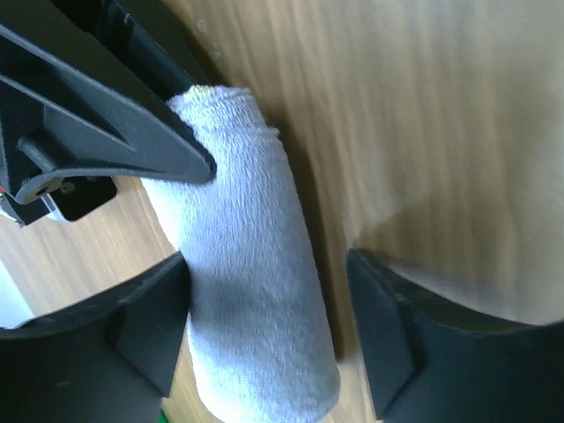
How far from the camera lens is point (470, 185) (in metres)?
0.112

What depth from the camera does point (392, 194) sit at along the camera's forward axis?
5.07 inches

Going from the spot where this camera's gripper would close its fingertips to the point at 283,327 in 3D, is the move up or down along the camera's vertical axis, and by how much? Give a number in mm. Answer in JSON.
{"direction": "down", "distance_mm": 26}

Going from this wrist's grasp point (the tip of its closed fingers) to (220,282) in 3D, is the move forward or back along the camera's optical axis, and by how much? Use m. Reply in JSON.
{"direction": "back", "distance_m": 0.023}

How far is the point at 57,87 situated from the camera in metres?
0.115

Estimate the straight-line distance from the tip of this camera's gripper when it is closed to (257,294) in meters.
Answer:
0.026

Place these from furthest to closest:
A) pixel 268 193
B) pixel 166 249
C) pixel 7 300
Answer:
pixel 7 300
pixel 166 249
pixel 268 193

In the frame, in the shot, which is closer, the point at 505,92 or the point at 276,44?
the point at 505,92

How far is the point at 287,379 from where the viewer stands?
0.136 metres

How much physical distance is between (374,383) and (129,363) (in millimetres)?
74

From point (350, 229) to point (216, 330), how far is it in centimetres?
6.8

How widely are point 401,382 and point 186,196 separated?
0.294 feet

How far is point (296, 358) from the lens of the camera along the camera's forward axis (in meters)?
0.136

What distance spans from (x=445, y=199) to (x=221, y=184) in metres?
0.078

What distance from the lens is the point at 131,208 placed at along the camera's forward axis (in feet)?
0.798

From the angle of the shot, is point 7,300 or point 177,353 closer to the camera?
point 177,353

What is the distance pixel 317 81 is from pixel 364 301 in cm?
8.2

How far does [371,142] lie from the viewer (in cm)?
12.5

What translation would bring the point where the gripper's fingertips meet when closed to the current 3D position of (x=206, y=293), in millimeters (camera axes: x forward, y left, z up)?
(-20, 23, -12)

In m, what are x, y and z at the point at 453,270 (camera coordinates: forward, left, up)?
(0.128, -0.063, -0.020)

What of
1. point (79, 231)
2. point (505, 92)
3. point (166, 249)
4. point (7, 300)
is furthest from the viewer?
point (7, 300)

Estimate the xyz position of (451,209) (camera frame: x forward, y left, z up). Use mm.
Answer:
(119, -58, 3)

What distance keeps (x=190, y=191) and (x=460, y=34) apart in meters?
0.097

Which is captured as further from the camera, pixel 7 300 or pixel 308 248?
pixel 7 300

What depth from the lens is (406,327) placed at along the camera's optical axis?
0.263 feet

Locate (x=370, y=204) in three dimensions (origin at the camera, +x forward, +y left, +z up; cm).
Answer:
(13.6, -3.4, 0.5)

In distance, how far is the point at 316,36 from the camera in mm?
120
